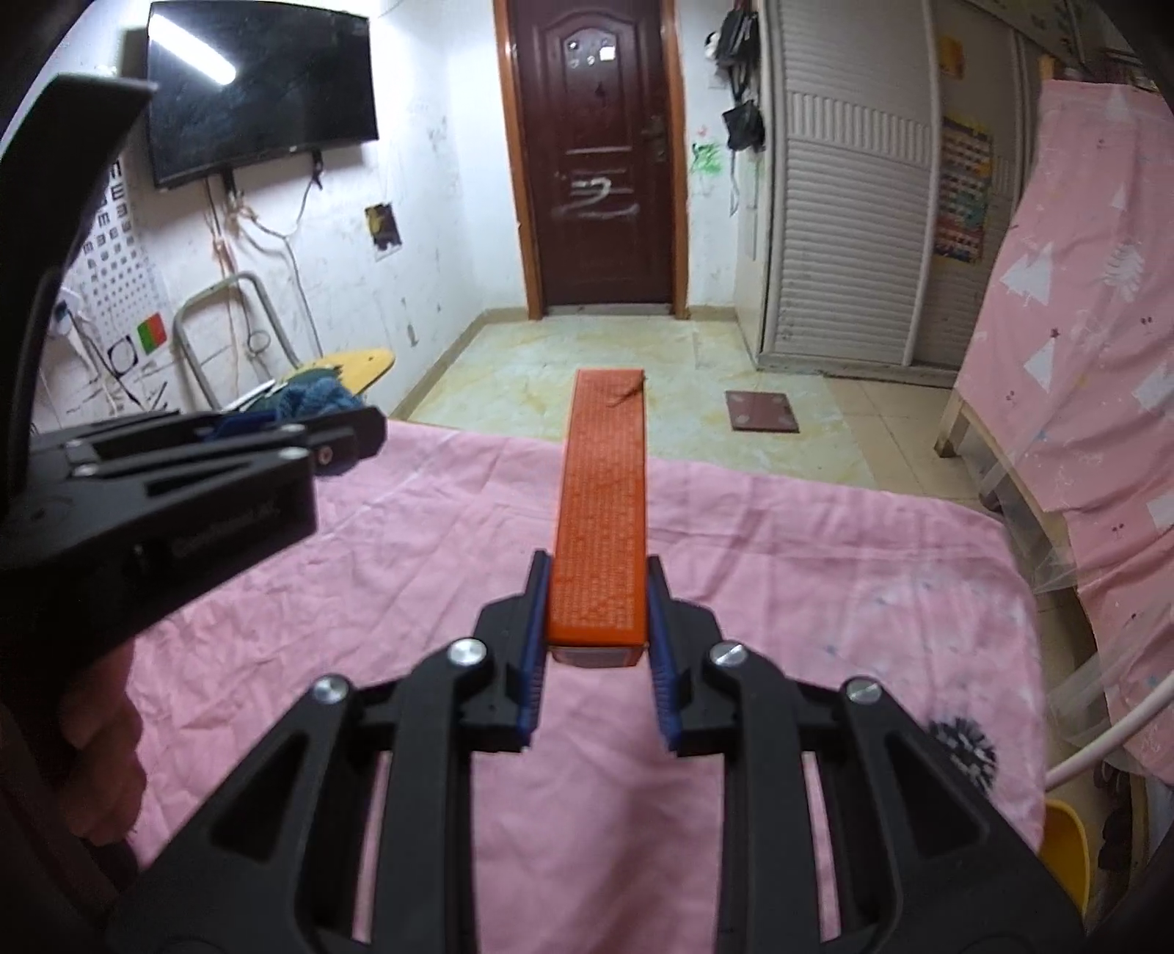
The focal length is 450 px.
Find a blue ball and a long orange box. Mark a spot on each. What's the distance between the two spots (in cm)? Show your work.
Blue ball: pixel (320, 397), depth ≈ 13.4 cm
Long orange box: pixel (604, 514), depth ≈ 11.4 cm
Gap in the image plane ≈ 10.3 cm
Depth gap = 13.4 - 11.4 = 2.0 cm
Distance = √(gap in the image plane² + depth gap²) = √(10.3² + 2.0²) = 10.5 cm
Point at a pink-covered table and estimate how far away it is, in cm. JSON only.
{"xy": [844, 588], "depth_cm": 19.2}
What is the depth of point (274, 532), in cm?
6.8
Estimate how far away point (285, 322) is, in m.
1.03
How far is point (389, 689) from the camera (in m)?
0.07
